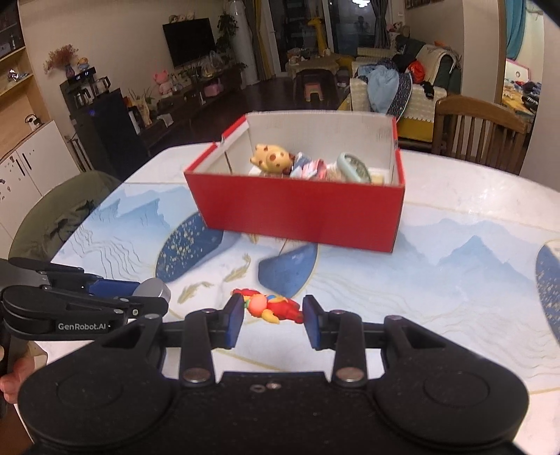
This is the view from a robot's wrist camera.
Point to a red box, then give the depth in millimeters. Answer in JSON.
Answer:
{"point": [298, 213], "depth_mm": 318}
